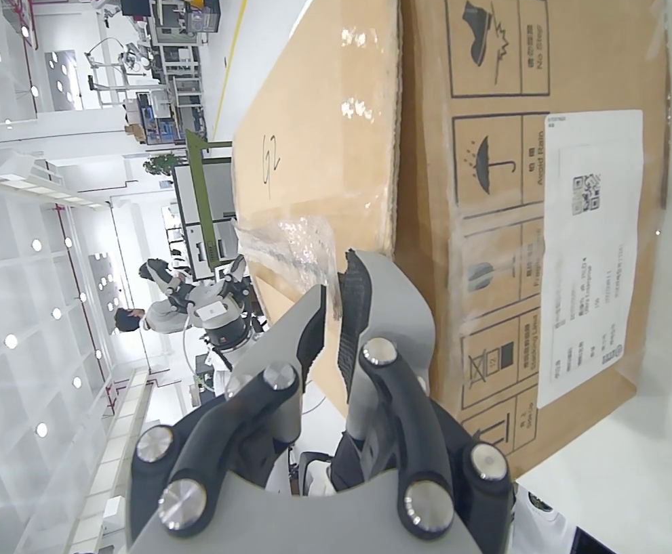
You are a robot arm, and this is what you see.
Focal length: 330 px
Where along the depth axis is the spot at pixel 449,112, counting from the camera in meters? Depth: 0.111 meters.
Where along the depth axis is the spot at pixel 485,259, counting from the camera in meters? Depth: 0.127 meters.
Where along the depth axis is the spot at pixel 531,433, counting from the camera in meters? Depth: 0.159 meters.
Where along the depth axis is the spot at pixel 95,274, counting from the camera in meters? Depth: 5.097 meters.
